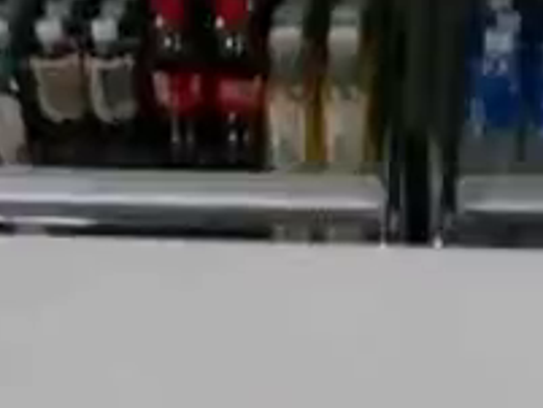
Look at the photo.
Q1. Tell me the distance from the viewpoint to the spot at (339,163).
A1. 45.1 in.

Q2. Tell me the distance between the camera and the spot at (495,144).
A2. 43.1 in.

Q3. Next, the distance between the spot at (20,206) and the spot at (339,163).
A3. 16.0 in.

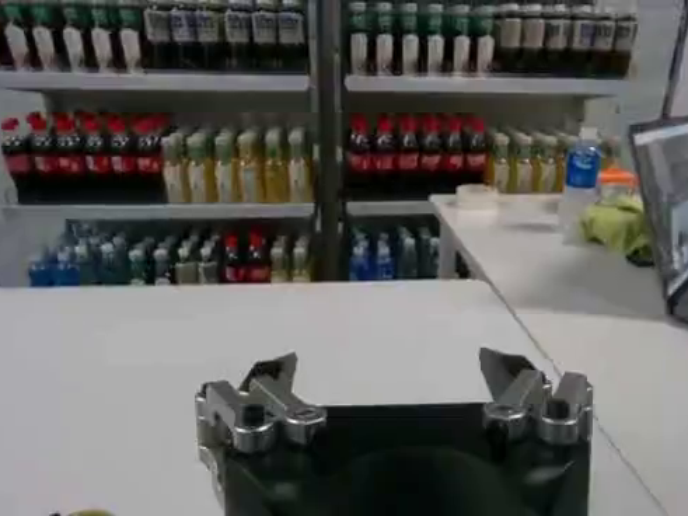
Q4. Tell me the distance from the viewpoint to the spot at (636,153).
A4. 21.7 in.

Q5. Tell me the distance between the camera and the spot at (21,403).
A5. 17.4 in.

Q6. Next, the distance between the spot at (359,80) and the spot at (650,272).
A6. 35.6 in.

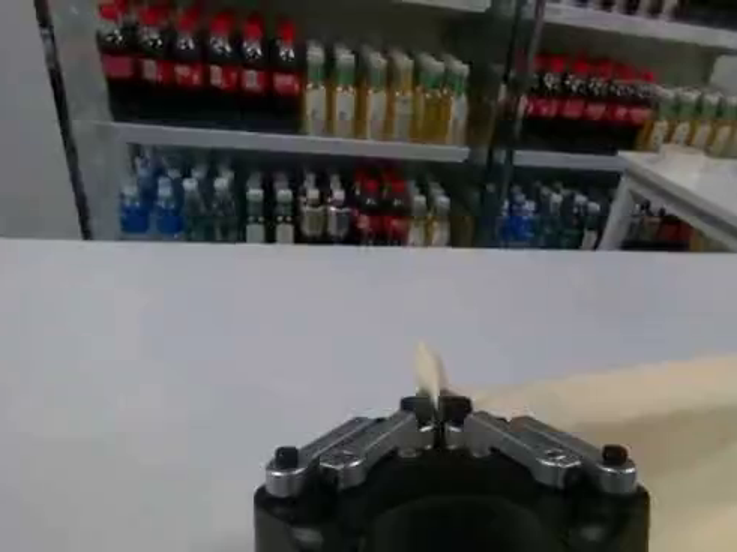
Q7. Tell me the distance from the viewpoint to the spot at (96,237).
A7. 47.2 in.

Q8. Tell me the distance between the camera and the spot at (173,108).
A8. 46.8 in.

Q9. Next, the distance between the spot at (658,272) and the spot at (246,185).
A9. 40.8 in.

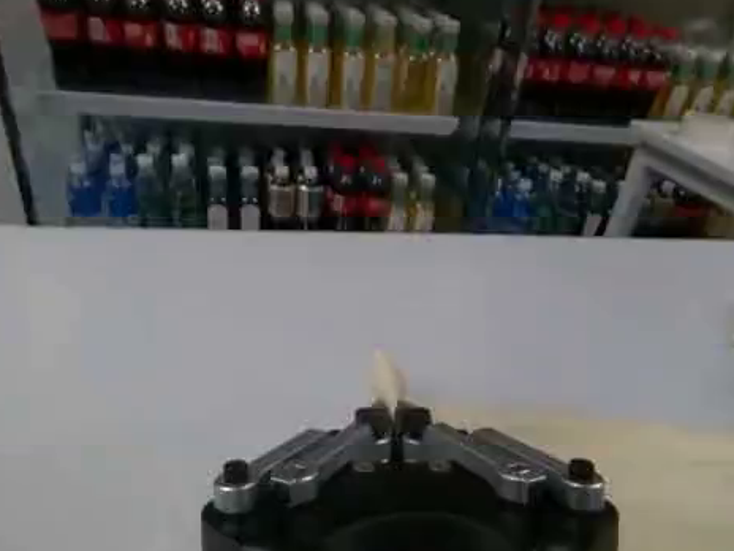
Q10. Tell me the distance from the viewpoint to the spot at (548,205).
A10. 54.0 in.

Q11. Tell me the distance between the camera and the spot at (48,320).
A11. 12.7 in.

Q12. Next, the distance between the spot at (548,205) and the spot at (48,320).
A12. 49.8 in.

